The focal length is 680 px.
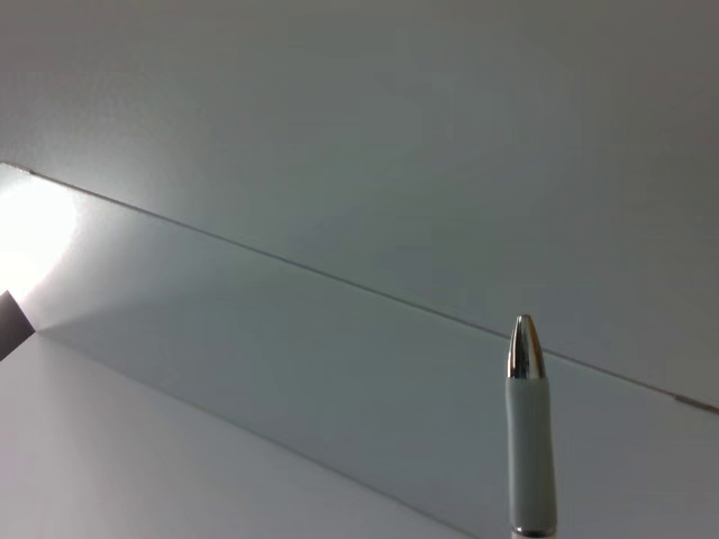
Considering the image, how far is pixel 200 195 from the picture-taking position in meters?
0.612

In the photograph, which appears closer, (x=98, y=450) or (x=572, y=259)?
(x=572, y=259)

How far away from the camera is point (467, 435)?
0.675 m

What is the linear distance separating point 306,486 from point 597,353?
517 millimetres

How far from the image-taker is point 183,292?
75.9 cm

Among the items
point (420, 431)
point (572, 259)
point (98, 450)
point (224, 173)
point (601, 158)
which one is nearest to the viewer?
point (601, 158)

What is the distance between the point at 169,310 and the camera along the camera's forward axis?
2.654 feet

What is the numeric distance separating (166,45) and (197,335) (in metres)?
0.403

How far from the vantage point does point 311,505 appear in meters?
0.878

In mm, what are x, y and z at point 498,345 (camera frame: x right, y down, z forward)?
(106, 60, 553)

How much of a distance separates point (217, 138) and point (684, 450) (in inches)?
17.35

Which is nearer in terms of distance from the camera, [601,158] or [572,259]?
[601,158]

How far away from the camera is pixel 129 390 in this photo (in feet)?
3.338

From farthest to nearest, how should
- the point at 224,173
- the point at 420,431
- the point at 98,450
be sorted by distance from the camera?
1. the point at 98,450
2. the point at 420,431
3. the point at 224,173

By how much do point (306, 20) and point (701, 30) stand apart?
22.4 centimetres

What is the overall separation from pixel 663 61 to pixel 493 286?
0.209m

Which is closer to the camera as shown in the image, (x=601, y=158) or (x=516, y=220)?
(x=601, y=158)

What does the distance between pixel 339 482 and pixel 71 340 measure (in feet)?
1.551

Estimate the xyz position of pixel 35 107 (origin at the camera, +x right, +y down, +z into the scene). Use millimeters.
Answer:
(-310, -153, 641)

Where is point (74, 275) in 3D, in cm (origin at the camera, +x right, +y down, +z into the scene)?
(-37.1, 0.6, 86.9)

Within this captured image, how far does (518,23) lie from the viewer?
1.198 ft

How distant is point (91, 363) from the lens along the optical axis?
3.462 ft

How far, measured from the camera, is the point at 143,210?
0.676 metres
